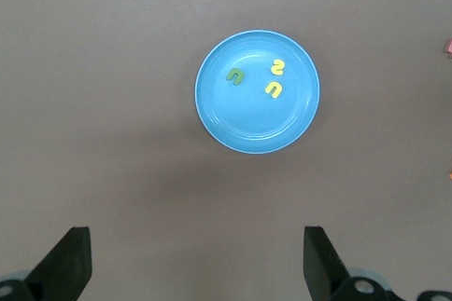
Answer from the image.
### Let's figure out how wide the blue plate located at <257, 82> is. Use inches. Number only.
7.8

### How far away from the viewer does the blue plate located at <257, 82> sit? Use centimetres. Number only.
58.7

